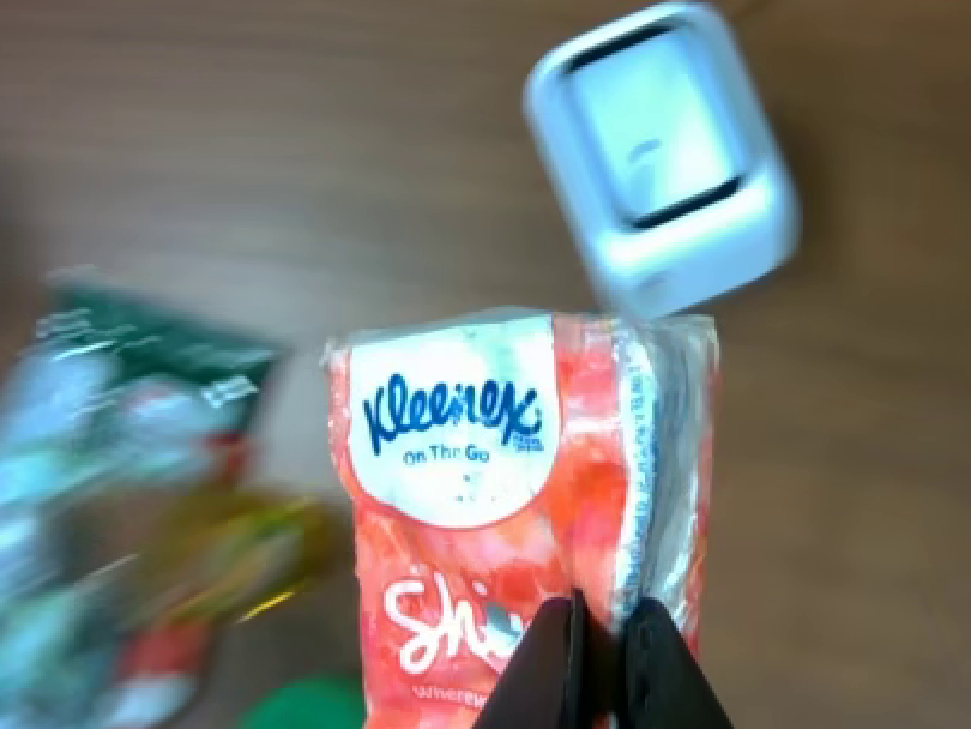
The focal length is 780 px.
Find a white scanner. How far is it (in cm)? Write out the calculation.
Position in the image: (662, 154)
Edges: (608, 22), (717, 294)
Size in pixels = sqrt((717 - 608)^2 + (294 - 22)^2) = 293 px
Actual size ≈ 13.8 cm
Distance = focal length * actual size / size in pixels = 780 * 13.8 / 293 = 36.7 cm
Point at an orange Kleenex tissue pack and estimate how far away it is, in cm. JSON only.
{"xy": [516, 547], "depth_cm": 10.1}
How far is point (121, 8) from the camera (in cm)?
50.1
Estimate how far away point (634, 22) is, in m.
0.350
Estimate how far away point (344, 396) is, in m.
0.111
